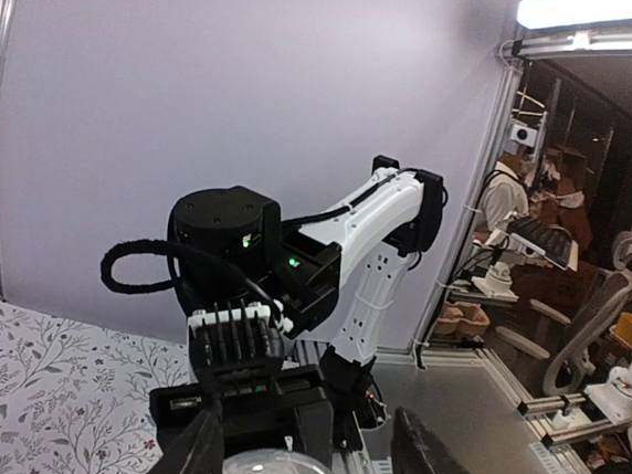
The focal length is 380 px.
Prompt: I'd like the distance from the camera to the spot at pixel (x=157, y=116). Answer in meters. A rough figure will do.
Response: 0.61 m

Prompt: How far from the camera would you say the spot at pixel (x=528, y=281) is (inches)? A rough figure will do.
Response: 118 in

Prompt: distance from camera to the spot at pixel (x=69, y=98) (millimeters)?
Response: 571 mm

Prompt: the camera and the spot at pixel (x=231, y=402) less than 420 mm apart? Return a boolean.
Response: true

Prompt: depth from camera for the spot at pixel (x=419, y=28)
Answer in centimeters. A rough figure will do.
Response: 63 cm

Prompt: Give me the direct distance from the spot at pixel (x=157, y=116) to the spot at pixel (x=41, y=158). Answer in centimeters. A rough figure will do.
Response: 27 cm

